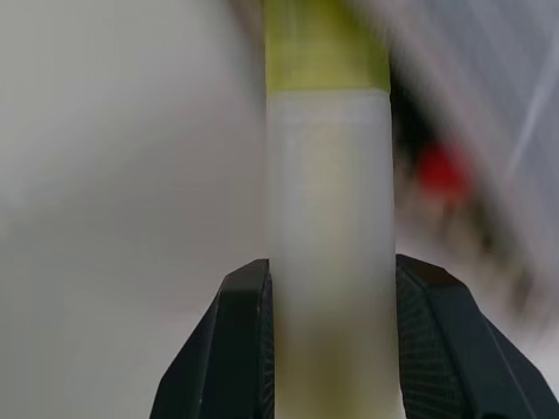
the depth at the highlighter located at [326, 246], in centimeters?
8.6 centimeters
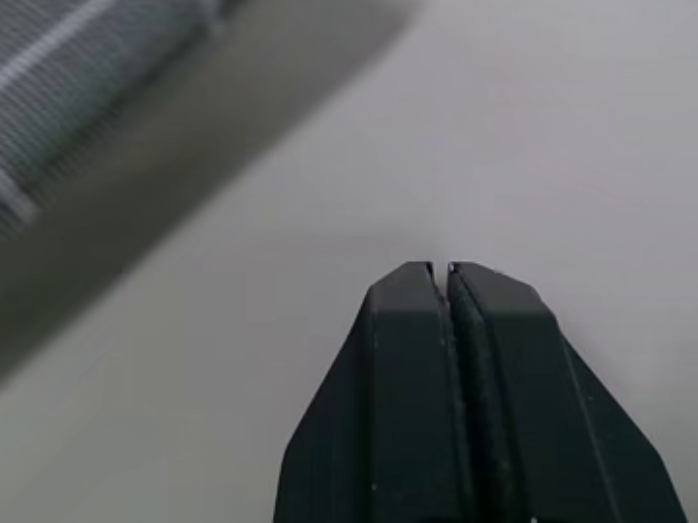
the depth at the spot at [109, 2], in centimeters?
10.1 centimeters
